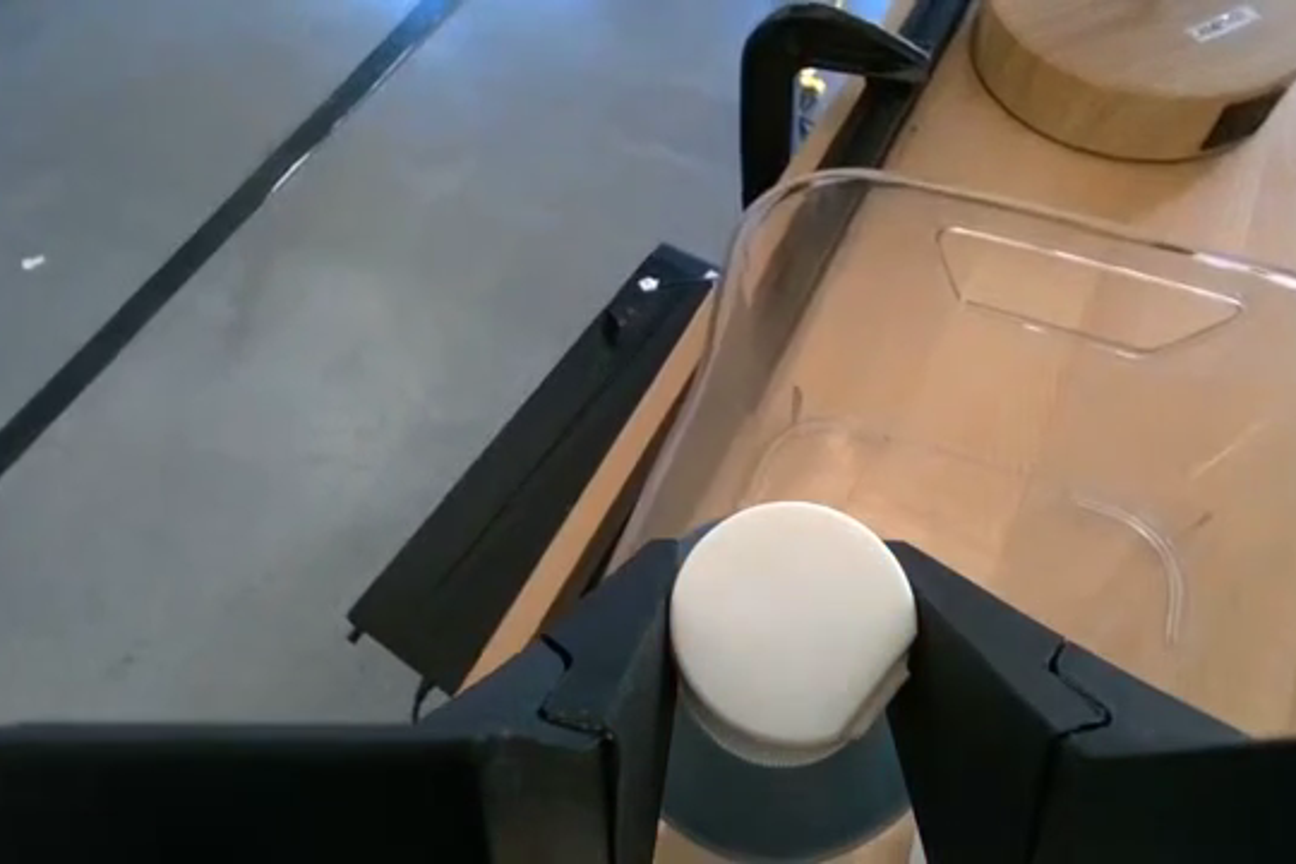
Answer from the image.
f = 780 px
### Compute the depth of the white cap @ [793, 596] in camera coordinates. I need it in cm.
8.5 centimetres

### Do you know how wide the white cap @ [793, 596] is (cm)?
2.7 centimetres

